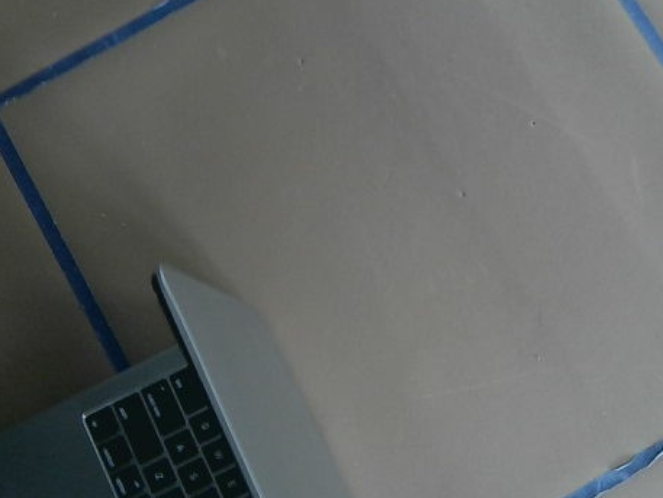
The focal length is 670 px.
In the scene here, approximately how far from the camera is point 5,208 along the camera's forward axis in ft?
1.456

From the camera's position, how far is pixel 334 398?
0.412 meters

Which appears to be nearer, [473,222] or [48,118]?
[473,222]

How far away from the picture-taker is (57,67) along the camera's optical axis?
17.96 inches

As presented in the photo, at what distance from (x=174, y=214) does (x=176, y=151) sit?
0.041 meters

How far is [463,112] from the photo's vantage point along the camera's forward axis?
1.423 feet

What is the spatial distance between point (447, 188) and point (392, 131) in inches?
2.01

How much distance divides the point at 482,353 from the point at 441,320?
3.2cm

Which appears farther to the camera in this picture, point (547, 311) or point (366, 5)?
point (366, 5)

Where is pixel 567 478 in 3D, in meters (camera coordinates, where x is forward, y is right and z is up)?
(0.395, 0.142, -0.138)

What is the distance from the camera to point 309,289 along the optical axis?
423 mm

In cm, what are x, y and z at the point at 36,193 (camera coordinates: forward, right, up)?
(44.5, -18.9, 3.5)

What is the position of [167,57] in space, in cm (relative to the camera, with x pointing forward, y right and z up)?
(45.2, -10.7, 12.5)

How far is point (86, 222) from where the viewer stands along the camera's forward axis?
439 mm

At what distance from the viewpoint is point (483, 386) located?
0.407m

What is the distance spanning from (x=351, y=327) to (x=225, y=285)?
83mm

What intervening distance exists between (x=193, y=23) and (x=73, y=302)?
19.7cm

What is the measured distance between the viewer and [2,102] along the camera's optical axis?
45.5 cm

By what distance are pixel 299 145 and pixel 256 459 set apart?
9.80 inches

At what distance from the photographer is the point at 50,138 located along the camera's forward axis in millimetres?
449
